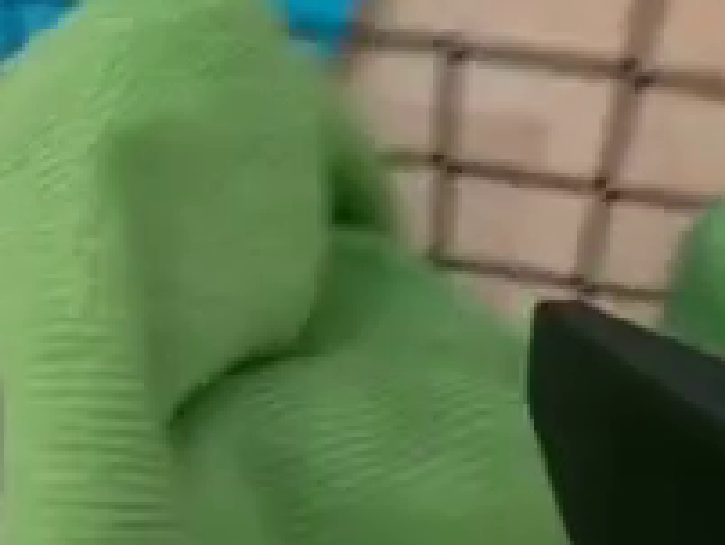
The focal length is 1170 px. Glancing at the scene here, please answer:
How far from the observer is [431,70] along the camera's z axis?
285 mm

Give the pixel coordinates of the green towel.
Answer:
(182, 341)

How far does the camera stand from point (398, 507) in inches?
7.16

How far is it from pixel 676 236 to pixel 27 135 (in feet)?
0.500

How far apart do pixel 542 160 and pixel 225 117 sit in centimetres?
12.1

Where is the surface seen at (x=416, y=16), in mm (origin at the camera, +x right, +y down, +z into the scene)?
(12, -63, 291)

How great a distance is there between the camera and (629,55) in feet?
0.932

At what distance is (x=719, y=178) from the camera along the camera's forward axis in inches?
10.57

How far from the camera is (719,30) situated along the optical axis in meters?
0.283

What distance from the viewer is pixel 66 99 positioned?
0.531ft

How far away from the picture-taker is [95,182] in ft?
0.513

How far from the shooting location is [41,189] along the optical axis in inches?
6.28

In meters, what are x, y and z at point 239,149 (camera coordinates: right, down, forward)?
(-0.019, -0.018, 0.173)
